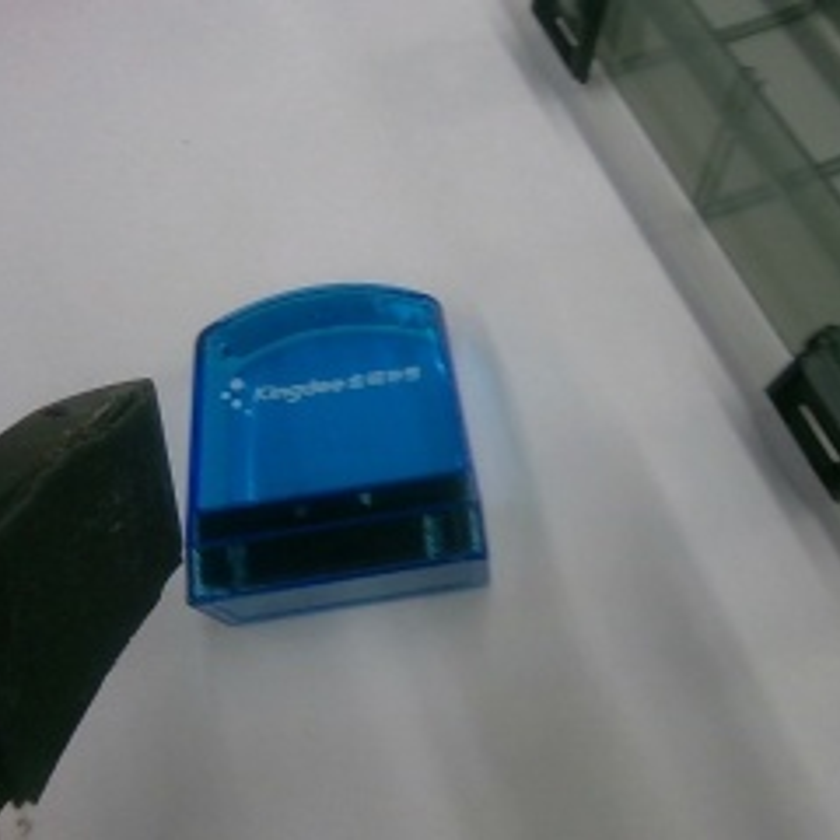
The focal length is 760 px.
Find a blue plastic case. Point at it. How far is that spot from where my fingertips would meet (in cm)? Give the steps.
Where the fingertips would meet: pixel (555, 464), depth: about 11.2 cm
Blue plastic case: pixel (334, 456), depth: about 13.4 cm
Ahead = object depth - fingertip depth = 13.4 - 11.2 = 2.2 cm
Right of the fingertips: about -3.7 cm
Down from the fingertips: about 0.0 cm
Total distance = sqrt(ahead^2 + right^2 + down^2) = sqrt(2.2^2 + (-3.7)^2 + 0.0^2) = 4.3 cm
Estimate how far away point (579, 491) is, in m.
0.15
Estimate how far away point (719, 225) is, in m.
0.17
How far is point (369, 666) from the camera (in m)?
0.14
